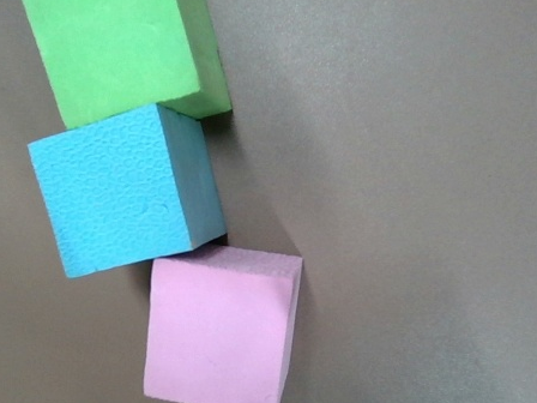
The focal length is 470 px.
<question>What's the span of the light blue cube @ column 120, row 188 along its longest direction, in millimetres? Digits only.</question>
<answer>81</answer>
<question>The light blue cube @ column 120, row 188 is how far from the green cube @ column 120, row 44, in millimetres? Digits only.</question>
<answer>55</answer>
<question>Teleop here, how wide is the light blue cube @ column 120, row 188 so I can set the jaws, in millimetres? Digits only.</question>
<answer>58</answer>
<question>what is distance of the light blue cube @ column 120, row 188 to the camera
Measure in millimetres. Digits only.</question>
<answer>188</answer>
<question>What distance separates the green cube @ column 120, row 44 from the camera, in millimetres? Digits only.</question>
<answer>178</answer>
